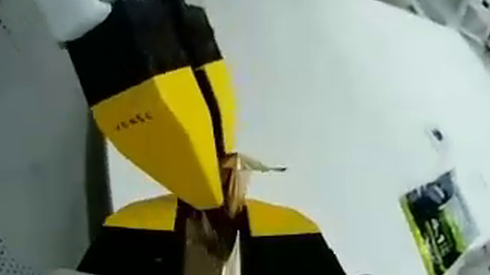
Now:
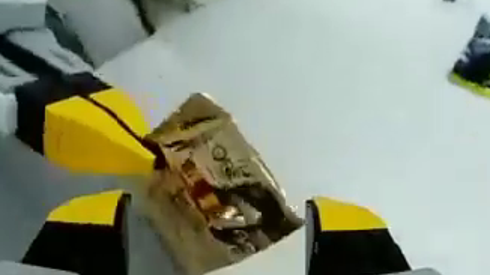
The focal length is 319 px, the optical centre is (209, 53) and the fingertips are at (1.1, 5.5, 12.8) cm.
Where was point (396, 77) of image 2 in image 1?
[368, 164]
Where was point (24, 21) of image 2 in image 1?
out of view
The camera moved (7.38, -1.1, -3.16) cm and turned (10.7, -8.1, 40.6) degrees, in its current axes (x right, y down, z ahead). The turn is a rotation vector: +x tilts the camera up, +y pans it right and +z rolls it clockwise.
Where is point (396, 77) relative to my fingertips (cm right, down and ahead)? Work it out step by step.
Same point in image 1: (368, 164)
Lens distortion: too large to triangulate
Depth ~ 28.8 cm
Right of the camera ~ 19.2 cm
Down from the camera ~ 2.5 cm
Offset = (right, down, depth) - fingertips = (19.2, 2.5, 28.8) - (1.1, 5.5, 12.8) = (18.1, -3.0, 16.0) cm
If I closed now, would that point be between the fingertips? no
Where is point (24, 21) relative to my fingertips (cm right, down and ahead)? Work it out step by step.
Same point in image 1: out of view, so can't triangulate
Depth ~ 17.5 cm
Right of the camera ~ -11.6 cm
Down from the camera ~ -2.0 cm
Offset = (right, down, depth) - fingertips = (-11.6, -2.0, 17.5) - (1.1, 5.5, 12.8) = (-12.7, -7.5, 4.7) cm
If I closed now, would that point be between the fingertips? no
